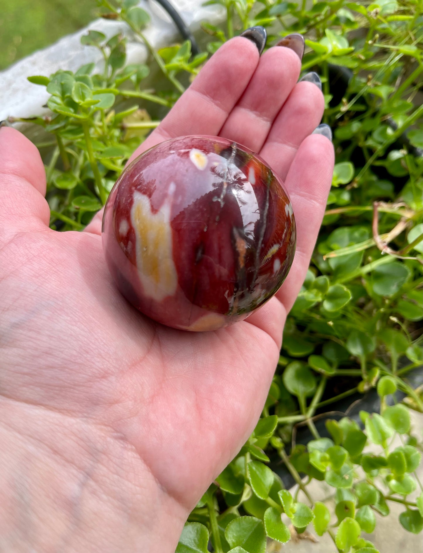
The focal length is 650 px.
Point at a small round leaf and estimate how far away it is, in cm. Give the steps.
Position in the image: (276, 526)
Edge pixels: (267, 508), (284, 543)
Span in the image = sqrt((284 - 267)**2 + (543 - 508)**2) = 39 px
True span ~ 1.4 cm
Distance from the camera = focal length * true span / span in the image = 650 * 1.4 / 39 = 23.3 cm
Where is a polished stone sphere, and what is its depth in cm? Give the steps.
Position in the image: (198, 232)
Edge pixels: (195, 136), (202, 330)
Span in the image = sqrt((202 - 195)**2 + (330 - 136)**2) = 194 px
True span ~ 6.6 cm
Distance from the camera = focal length * true span / span in the image = 650 * 6.6 / 194 = 22.1 cm
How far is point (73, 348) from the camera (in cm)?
22.4
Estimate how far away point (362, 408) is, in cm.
29.6
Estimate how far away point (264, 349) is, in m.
0.261
